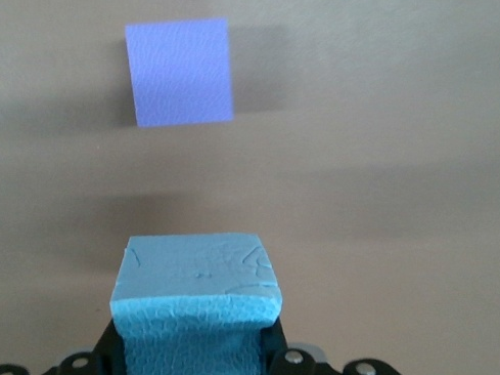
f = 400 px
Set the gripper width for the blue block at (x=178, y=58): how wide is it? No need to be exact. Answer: Approx. 6 centimeters.
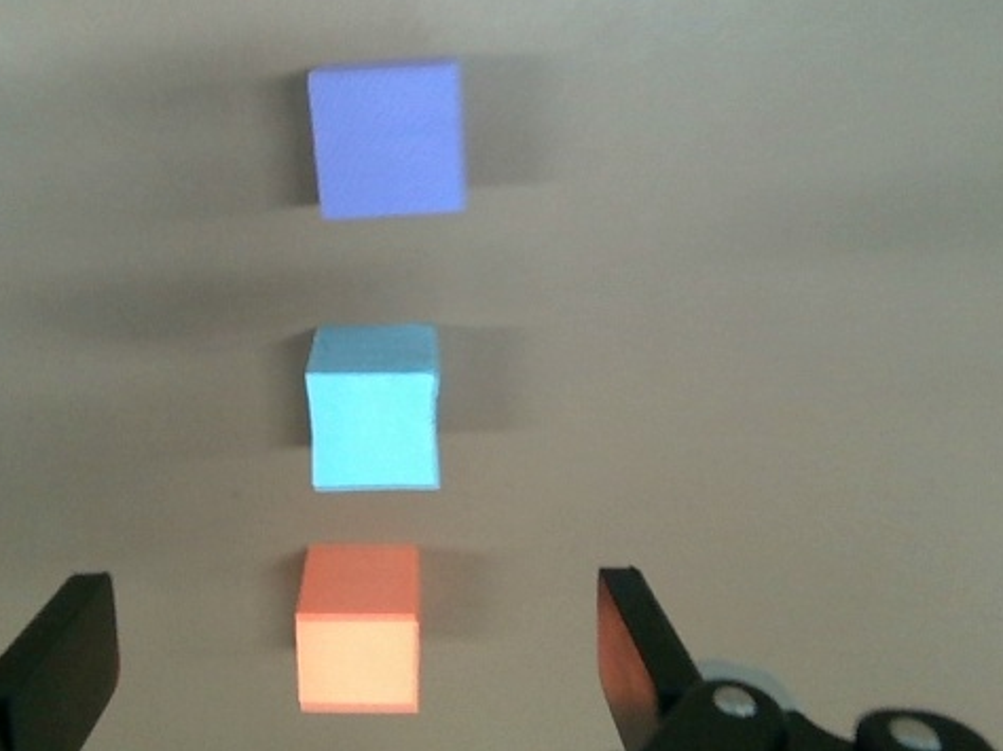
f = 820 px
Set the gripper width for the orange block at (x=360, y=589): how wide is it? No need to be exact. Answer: Approx. 6 centimeters.
